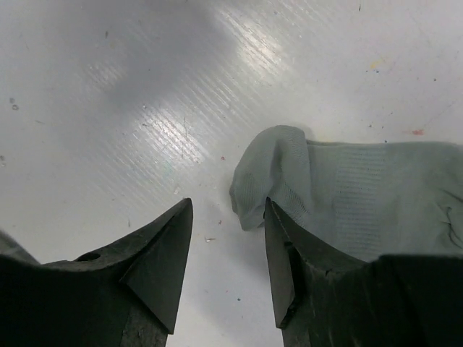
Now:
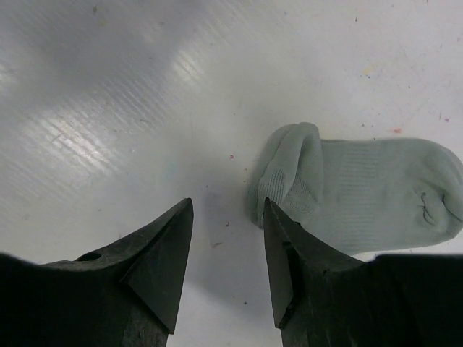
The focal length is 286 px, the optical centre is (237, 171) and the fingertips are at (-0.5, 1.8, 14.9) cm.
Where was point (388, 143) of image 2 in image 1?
[396, 147]
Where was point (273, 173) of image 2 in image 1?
[243, 176]
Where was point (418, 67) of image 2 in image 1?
[448, 55]
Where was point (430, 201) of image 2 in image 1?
[457, 218]
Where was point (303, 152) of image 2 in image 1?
[281, 155]
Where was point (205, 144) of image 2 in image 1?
[198, 147]
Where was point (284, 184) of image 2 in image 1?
[256, 188]
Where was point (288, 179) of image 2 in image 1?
[260, 183]
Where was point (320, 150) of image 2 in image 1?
[305, 153]
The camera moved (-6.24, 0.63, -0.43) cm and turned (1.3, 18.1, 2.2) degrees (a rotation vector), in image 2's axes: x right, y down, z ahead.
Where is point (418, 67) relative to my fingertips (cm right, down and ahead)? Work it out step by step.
In image 1: (448, 55)
Lens distortion: small
With the camera's turn undone = (448, 55) rotated by (-1.3, -18.1, -2.2) degrees = (327, 74)
Shift in x = 327 - 418 = -91 px
Pixels from centre = 327 - 237 = 90 px
Depth = (focal length × move right - pixels from centre × move ahead) / shift = (286 × (-6.24) - 90 × (-0.43)) / (-91) = (-1784.64 - (-38.7)) / (-91) = -1745.94 / (-91) = 19.2 cm
Right of the camera ≈ 12.4 cm
Down from the camera ≈ -7.1 cm
From the fingertips = (right, down, depth) - fingertips = (12.4, -7.1, 19.2) - (-0.5, 1.8, 14.9) = (12.9, -8.9, 4.3) cm
Between the fingers? no
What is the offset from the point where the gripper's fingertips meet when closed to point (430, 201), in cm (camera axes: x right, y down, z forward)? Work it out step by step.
In image 1: (457, 218)
Lens distortion: small
With the camera's turn undone = (457, 218) rotated by (-1.3, -18.1, -2.2) degrees = (340, 211)
Shift in x = 340 - 430 = -90 px
Pixels from centre = 340 - 237 = 103 px
Depth = (focal length × move right - pixels from centre × move ahead) / shift = (286 × (-6.24) - 103 × (-0.43)) / (-90) = (-1784.64 - (-44.29)) / (-90) = -1740.35 / (-90) = 19.3 cm
Right of the camera ≈ 13.3 cm
Down from the camera ≈ 2.0 cm
From the fingertips = (right, down, depth) - fingertips = (13.3, 2.0, 19.3) - (-0.5, 1.8, 14.9) = (13.8, 0.2, 4.4) cm
Between the fingers? no
